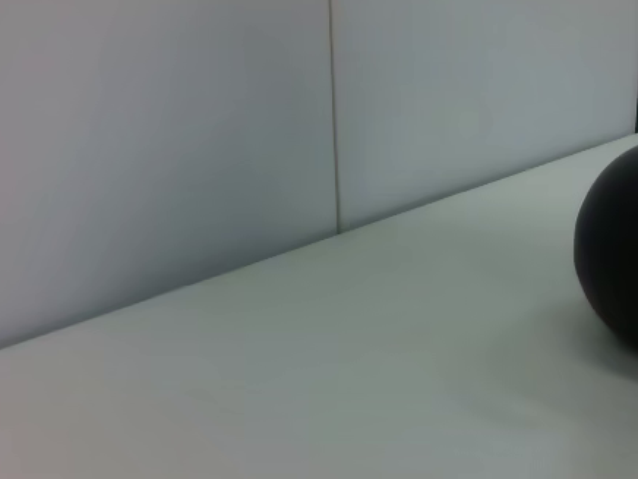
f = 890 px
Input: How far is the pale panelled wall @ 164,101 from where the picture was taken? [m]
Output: About 0.486 meters
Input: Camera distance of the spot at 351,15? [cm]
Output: About 57.2 centimeters
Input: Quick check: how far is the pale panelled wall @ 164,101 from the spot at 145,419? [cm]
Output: About 19.6 centimeters
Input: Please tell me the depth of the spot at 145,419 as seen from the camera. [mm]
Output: About 356 millimeters
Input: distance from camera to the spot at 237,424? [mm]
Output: About 347 millimeters
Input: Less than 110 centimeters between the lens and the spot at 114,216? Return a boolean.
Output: True
